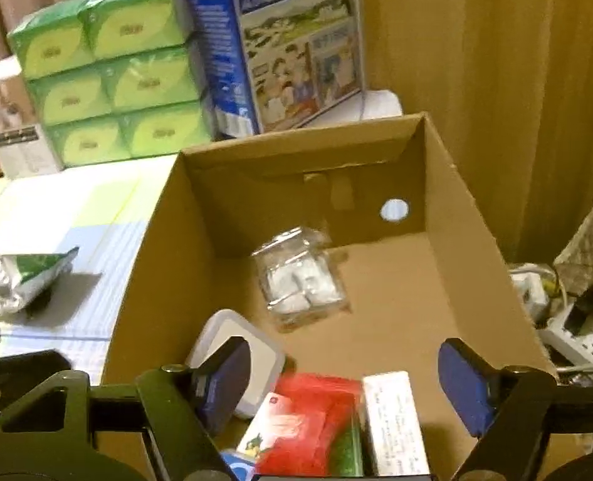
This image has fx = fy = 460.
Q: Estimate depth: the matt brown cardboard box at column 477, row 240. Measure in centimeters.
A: 27.2
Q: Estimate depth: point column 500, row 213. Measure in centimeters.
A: 87.3
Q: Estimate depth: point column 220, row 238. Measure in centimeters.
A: 44.8
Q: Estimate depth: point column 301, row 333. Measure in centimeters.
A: 39.1
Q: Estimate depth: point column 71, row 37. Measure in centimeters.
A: 53.6
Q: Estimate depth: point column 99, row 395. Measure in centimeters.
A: 8.5
